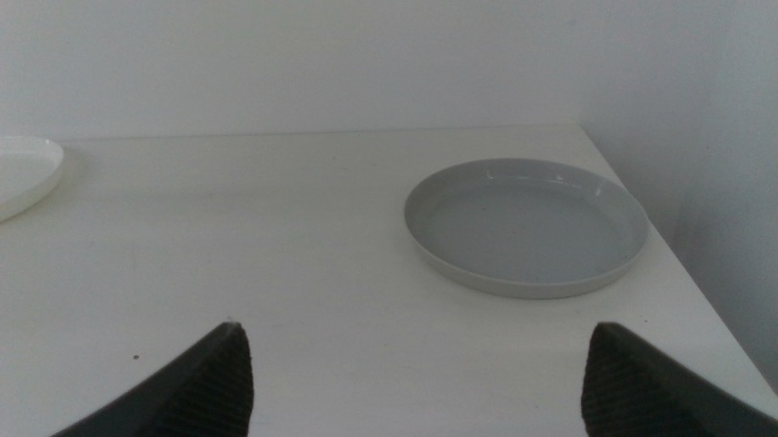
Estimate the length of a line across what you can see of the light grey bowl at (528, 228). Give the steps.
Physical size ≈ 17.9 cm
Edge pixels: (409, 228), (648, 228)
Size in pixels = 648 - 409 = 239 px
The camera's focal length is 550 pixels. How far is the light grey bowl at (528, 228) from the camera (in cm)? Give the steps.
Distance from the camera = focal length × physical size / size in pixels = 550 × 17.9 / 239 = 41.2 cm
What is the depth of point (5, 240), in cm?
43.8
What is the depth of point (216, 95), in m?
0.609
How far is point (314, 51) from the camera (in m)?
0.582
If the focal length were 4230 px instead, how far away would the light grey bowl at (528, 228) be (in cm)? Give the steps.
Distance from the camera = focal length × physical size / size in pixels = 4230 × 17.9 / 239 = 316.8 cm
